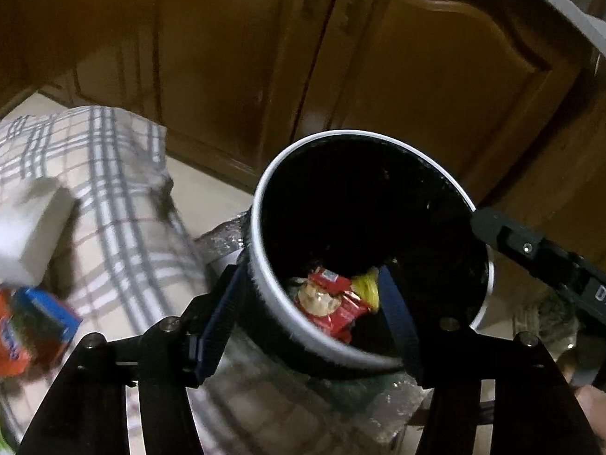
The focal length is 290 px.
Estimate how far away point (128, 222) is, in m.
0.168
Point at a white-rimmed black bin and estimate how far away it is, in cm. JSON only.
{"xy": [347, 202], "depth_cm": 30.9}
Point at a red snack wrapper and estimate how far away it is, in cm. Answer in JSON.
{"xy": [331, 281], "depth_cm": 29.6}
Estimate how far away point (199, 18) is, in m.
0.475
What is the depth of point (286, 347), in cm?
18.0
